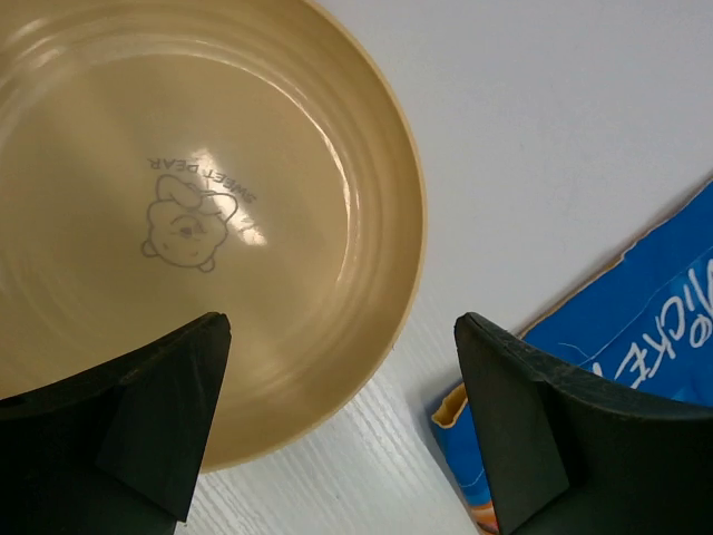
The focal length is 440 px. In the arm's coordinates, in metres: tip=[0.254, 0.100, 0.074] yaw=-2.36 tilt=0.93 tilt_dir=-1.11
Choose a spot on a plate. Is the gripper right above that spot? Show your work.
Plate: pixel (208, 155)
Where the gripper would land: (300, 306)
Offset right in the picture: about -0.038 m
Offset up in the picture: about 0.065 m
Picture right, in the arm's axes = (cos(yaw), sin(yaw)) = (cos(-2.36), sin(-2.36)) = (-0.710, -0.704)
Picture up, in the arm's axes = (-sin(yaw), cos(yaw)) = (0.704, -0.710)
Move = offset right * picture right + offset up * picture up = -0.038 * (-0.710, -0.704) + 0.065 * (0.704, -0.710) = (0.073, -0.019) m
Goal = tip + move = (0.254, 0.100) + (0.073, -0.019) = (0.327, 0.081) m
Length of the move = sqrt(0.073^2 + (-0.019)^2) = 0.075 m
Lined up (within 0.02 m)? 0.075 >= 0.02, so no
